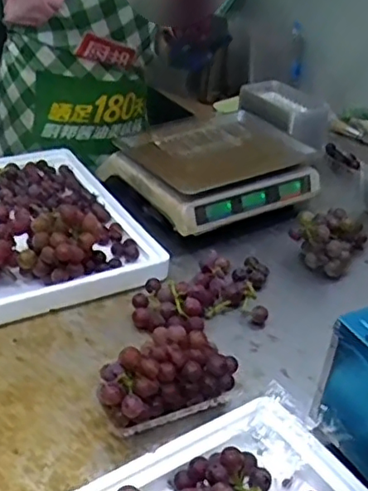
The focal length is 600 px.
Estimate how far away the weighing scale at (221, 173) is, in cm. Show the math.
Edge pixels: (95, 172), (319, 190)
Real span: about 44.1 cm
Apparent span = sqrt((319 - 95)^2 + (190 - 172)^2) = 225 px
Distance from the camera = focal length * real span / apparent span = 600 * 44.1 / 225 = 117.6 cm
